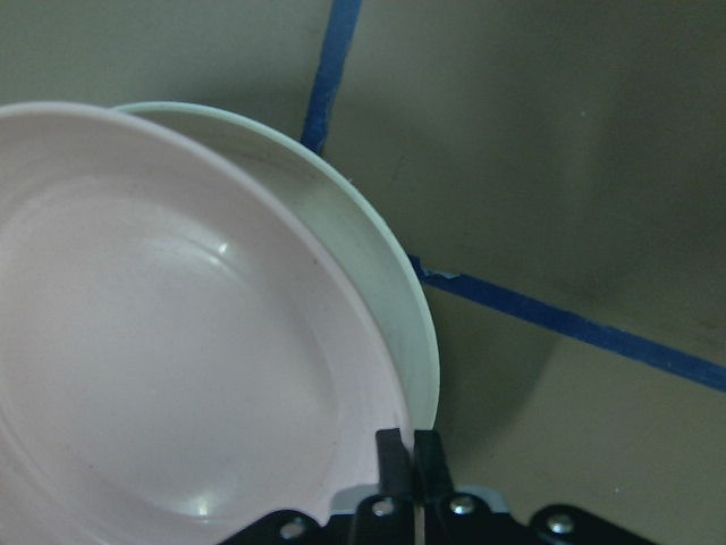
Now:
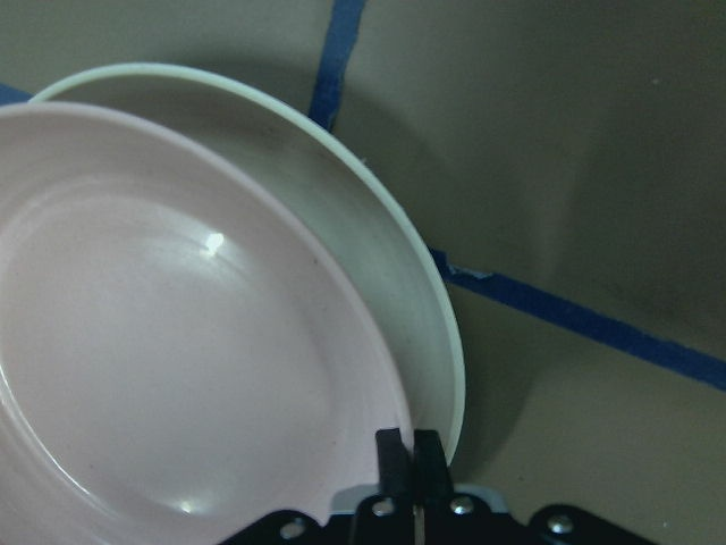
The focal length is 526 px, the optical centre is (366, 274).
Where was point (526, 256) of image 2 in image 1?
[487, 257]
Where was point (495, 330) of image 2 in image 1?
[463, 324]
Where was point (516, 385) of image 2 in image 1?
[484, 371]
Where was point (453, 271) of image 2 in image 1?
[426, 273]
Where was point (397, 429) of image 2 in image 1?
on the gripper
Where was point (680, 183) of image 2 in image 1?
[607, 193]
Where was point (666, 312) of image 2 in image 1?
[604, 302]
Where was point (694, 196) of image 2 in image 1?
[619, 204]
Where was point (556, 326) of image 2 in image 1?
[514, 317]
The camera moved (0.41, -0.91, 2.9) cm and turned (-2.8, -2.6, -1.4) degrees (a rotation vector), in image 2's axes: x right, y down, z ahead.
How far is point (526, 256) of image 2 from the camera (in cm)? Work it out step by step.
In image 1: (487, 257)
Lens distortion: small
With the camera's turn undone = (487, 257) rotated by (2.8, 2.6, 1.4) degrees = (513, 234)
Shift in y = 234 - 256 = -22 px
Pixels from centre = 234 - 274 = -40 px
Depth = (focal length × move down - pixels from centre × move ahead) / shift = (526 × (-0.91) - (-40) × 2.9) / (-22) = (-478.66 - (-116)) / (-22) = -362.66 / (-22) = 16.5 cm
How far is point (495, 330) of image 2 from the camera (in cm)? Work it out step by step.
In image 1: (463, 324)
Lens distortion: small
With the camera's turn undone = (463, 324) rotated by (2.8, 2.6, 1.4) degrees = (487, 301)
Shift in y = 301 - 330 = -29 px
Pixels from centre = 301 - 274 = 27 px
Depth = (focal length × move down - pixels from centre × move ahead) / shift = (526 × (-0.91) - 27 × 2.9) / (-29) = (-478.66 - 78.3) / (-29) = -556.96 / (-29) = 19.2 cm
